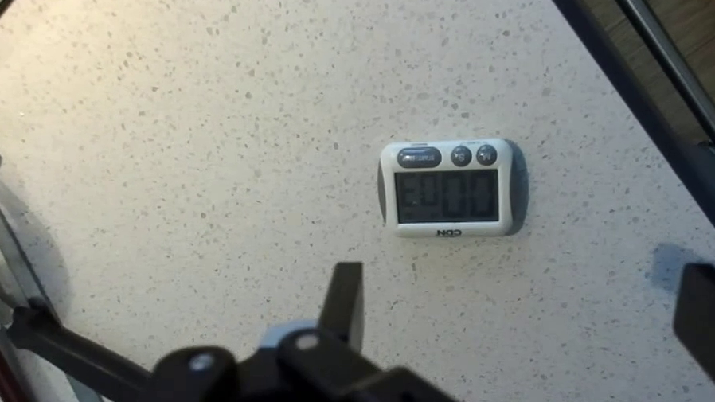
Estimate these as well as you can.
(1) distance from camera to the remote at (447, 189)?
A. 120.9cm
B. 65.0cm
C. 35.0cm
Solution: C
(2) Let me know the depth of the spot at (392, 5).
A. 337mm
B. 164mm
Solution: A
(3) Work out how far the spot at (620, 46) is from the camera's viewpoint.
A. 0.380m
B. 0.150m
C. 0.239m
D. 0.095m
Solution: A
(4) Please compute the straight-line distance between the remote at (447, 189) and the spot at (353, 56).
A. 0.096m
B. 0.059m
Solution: A
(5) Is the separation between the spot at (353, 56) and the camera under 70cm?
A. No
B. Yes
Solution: B
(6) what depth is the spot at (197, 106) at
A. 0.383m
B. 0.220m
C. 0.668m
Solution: A
